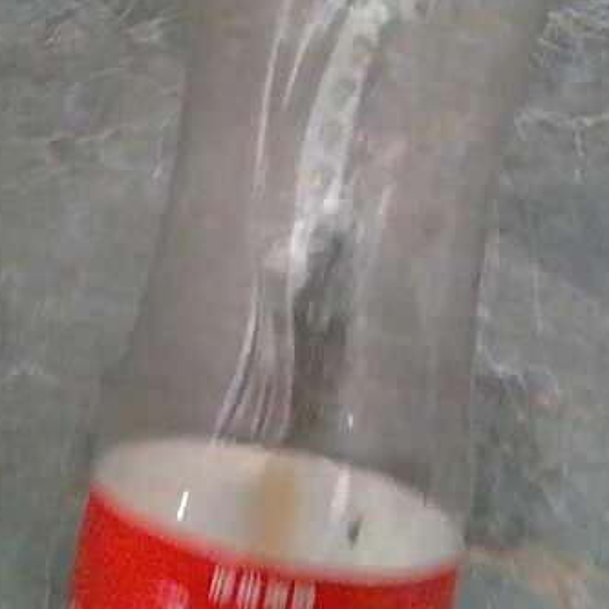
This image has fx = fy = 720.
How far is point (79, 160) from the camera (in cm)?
15.9
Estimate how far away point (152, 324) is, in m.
0.16
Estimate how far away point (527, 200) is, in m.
0.15
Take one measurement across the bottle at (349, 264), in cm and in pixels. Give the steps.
Real size ≈ 6.8 cm
Opposite edges: (161, 232), (476, 287)
Apparent size = √((476 − 161)² + (287 − 232)²) = 320 px
